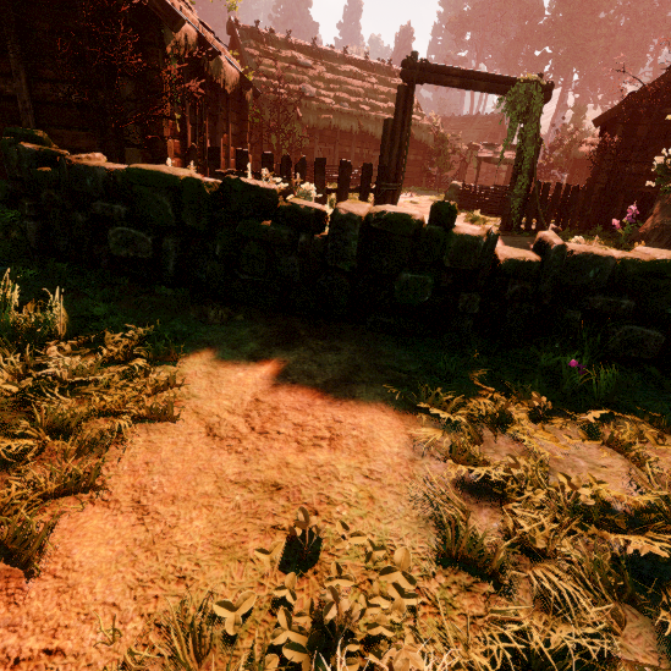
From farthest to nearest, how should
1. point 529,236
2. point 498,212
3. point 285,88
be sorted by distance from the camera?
point 285,88, point 498,212, point 529,236

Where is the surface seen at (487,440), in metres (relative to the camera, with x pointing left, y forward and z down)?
(-0.86, 2.22, 0.59)

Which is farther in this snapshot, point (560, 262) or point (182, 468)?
point (560, 262)

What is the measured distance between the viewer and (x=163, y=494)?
5.95 ft

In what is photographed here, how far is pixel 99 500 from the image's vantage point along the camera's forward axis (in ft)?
5.84

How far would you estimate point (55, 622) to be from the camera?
137 cm

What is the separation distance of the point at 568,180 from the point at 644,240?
73.6ft

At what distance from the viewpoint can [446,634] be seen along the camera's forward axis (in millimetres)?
1351

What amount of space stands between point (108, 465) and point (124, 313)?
171 cm

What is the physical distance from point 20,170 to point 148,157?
12.1 feet

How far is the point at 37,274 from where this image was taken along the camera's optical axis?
3.94 m

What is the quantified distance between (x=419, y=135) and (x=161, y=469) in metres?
27.7

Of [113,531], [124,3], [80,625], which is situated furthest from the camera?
[124,3]

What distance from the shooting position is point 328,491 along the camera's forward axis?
72.6 inches

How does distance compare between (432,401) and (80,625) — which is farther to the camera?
(432,401)

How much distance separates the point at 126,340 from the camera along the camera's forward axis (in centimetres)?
291

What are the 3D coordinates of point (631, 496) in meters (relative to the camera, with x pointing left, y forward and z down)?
(-1.38, 1.82, 0.75)

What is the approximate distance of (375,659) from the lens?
1.26 metres

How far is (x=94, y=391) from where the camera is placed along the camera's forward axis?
2.42 meters

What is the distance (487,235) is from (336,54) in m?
27.1

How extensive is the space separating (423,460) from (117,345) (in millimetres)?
2107

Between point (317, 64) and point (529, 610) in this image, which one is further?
point (317, 64)

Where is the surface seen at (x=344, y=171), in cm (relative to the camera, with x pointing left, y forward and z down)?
(-21, 898, -384)
